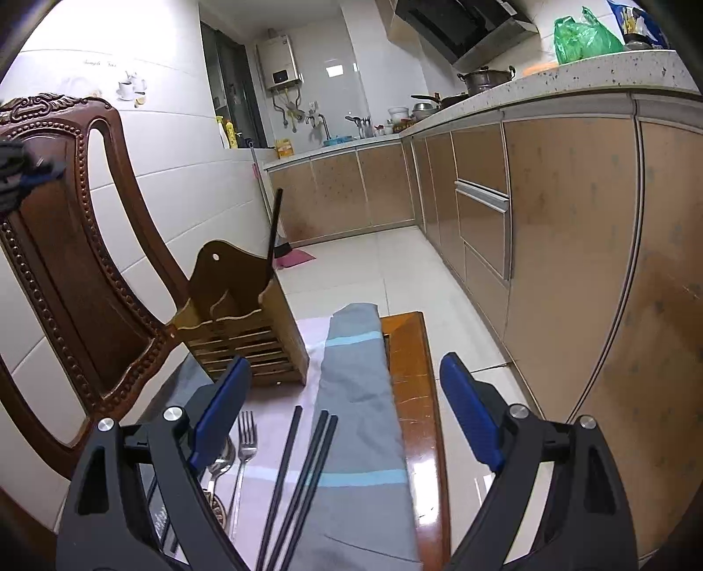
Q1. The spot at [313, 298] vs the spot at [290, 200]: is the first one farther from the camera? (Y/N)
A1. N

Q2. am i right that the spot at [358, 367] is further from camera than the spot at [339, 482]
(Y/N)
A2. Y

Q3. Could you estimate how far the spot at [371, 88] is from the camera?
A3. roughly 1.85 m

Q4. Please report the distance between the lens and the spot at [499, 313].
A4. roughly 0.78 m

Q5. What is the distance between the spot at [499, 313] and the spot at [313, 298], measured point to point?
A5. roughly 0.98 m

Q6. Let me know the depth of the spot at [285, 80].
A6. roughly 1.97 m

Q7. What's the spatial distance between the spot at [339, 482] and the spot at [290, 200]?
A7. roughly 2.24 m

